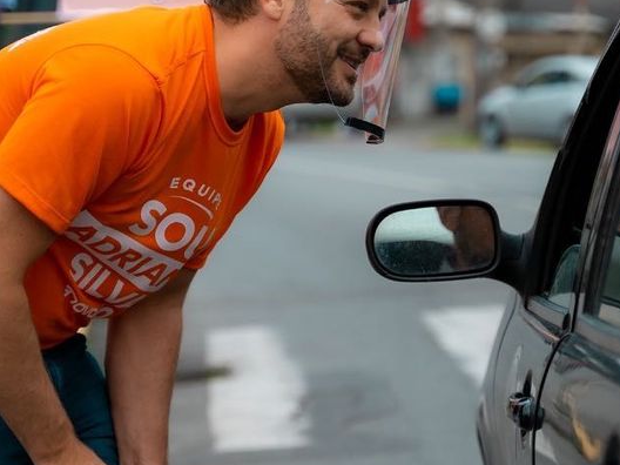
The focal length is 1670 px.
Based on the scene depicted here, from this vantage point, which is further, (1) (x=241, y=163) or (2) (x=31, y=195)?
(1) (x=241, y=163)

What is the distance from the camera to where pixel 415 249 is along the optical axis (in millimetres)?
2937

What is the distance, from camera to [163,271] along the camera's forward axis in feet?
9.41

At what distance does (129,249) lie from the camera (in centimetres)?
277

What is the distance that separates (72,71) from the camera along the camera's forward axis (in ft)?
8.15

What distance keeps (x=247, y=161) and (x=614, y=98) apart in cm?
66

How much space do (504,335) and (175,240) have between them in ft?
2.32

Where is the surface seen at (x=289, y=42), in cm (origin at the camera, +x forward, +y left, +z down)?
(273, 3, -31)

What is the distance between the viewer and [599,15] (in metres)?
74.5

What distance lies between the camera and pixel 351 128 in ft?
10.0

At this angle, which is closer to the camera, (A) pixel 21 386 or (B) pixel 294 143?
(A) pixel 21 386

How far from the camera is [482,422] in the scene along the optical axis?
129 inches

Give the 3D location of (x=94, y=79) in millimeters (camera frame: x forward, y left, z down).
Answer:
(2484, 319, -227)

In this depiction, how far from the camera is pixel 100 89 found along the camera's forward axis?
248 cm

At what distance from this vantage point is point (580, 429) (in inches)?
84.2

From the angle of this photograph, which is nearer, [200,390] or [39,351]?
[39,351]

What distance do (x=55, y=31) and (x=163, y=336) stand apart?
68 cm

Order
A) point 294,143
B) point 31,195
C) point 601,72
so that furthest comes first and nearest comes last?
point 294,143 → point 601,72 → point 31,195

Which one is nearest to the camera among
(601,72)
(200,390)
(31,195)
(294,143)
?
(31,195)

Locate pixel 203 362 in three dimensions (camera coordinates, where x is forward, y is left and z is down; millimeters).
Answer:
(8792, 555, 678)

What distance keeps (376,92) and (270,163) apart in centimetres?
26

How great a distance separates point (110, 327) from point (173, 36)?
65cm

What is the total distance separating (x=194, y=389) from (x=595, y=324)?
5.95 m
